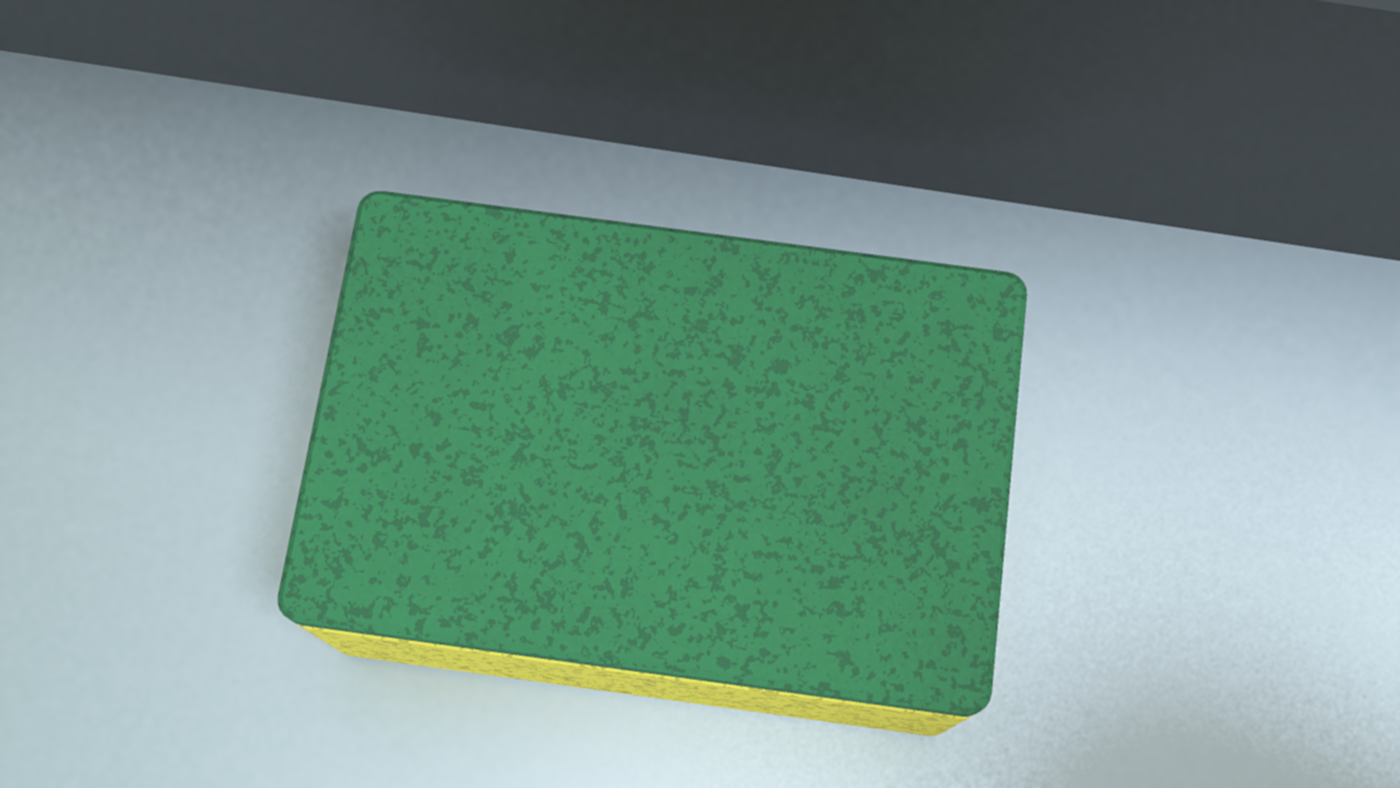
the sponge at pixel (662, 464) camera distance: 229 millimeters.
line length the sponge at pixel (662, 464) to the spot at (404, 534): 36 millimeters.
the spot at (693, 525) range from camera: 227 millimeters.
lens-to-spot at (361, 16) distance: 255 millimeters.
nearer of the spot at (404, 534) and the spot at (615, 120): The spot at (404, 534).
